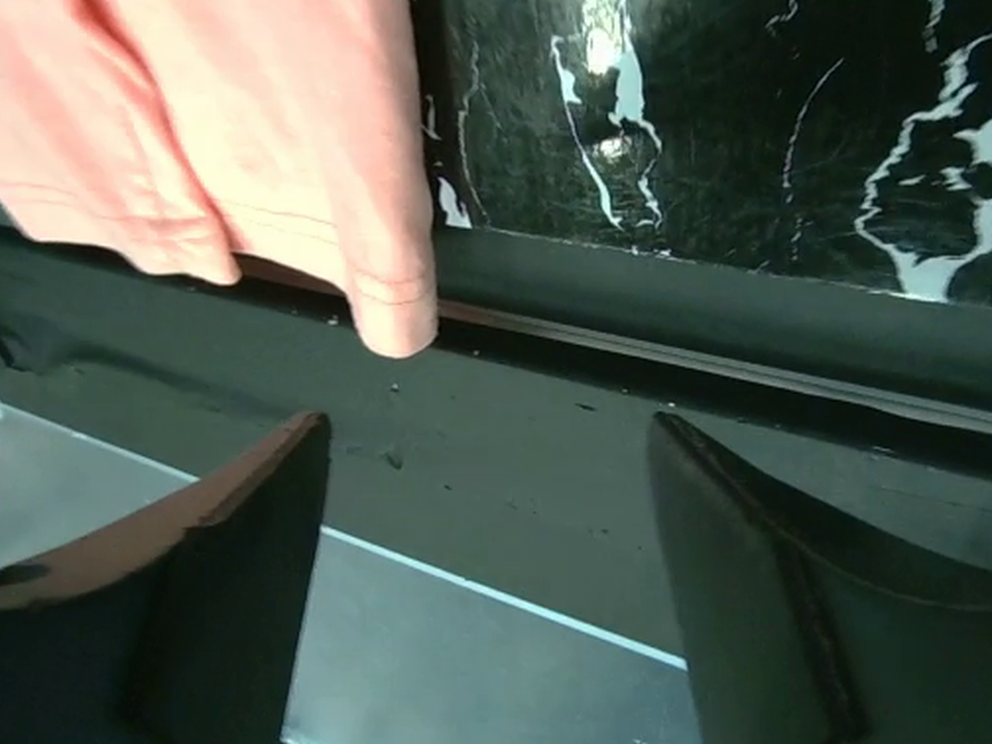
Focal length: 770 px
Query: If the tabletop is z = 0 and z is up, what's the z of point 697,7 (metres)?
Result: 0.000
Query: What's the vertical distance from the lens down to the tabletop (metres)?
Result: 0.141
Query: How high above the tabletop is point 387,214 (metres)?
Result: 0.016
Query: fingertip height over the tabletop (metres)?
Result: 0.053
